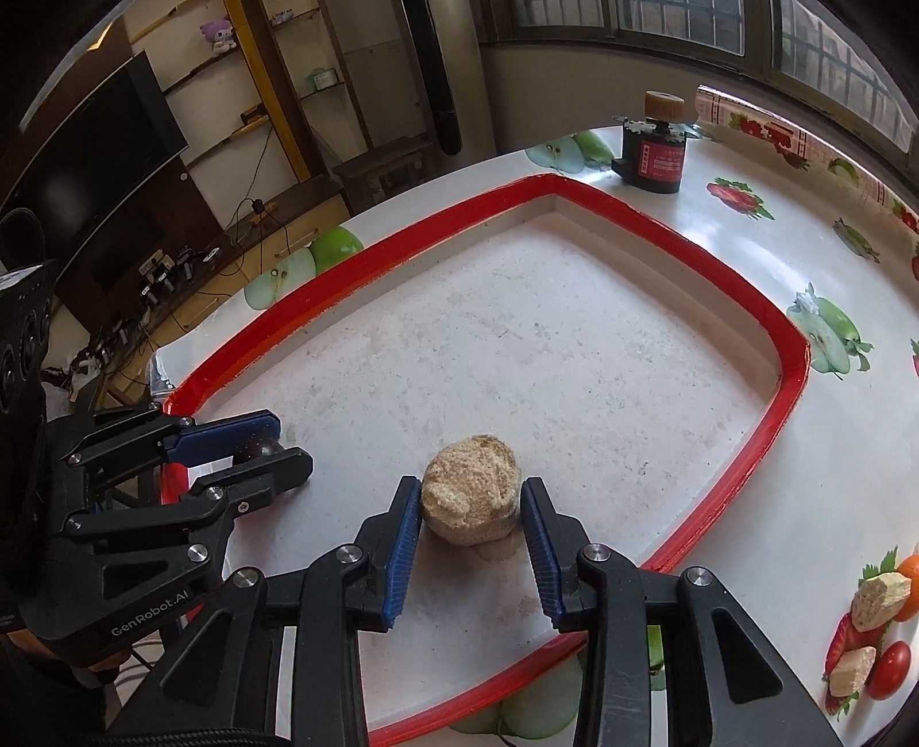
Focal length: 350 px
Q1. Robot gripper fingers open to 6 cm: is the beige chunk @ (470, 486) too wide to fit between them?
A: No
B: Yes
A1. A

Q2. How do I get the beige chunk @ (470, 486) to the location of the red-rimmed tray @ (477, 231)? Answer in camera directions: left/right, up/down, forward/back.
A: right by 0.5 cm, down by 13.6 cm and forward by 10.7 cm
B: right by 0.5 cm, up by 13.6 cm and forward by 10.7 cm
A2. B

